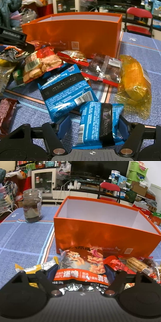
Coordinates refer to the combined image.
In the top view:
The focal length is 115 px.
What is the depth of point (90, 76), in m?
0.196
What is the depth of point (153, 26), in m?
1.153
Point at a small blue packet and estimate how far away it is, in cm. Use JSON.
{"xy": [99, 121], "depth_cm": 11.8}
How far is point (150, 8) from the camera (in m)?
1.095
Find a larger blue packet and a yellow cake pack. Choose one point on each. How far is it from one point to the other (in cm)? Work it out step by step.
Larger blue packet: at (65, 90), depth ≈ 15.7 cm
Yellow cake pack: at (133, 81), depth ≈ 16.8 cm
Gap in the image plane ≈ 10.0 cm
Depth gap = 16.8 − 15.7 = 1.1 cm
Total distance = √(gap in the image plane² + depth gap²) = √(10.0² + 1.1²) = 10.1 cm
